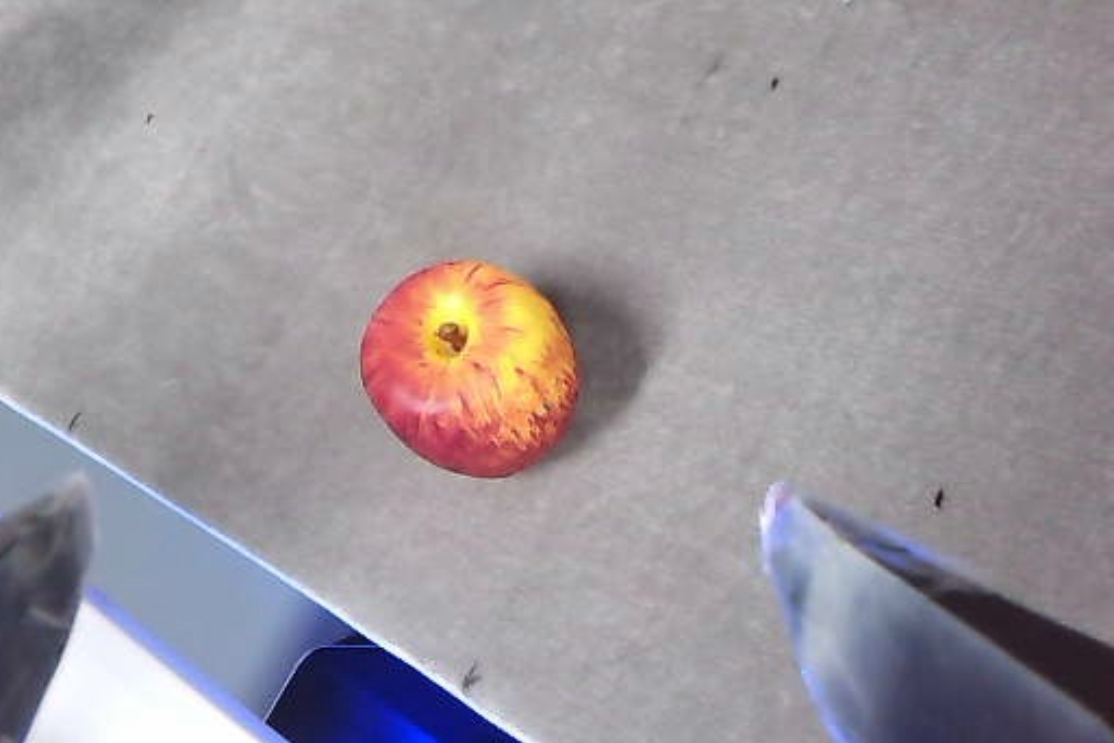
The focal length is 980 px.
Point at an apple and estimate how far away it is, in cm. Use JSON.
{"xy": [470, 368], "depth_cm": 31.3}
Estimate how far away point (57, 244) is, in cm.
49.2
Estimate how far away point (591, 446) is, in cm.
35.7
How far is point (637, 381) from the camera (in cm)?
35.9
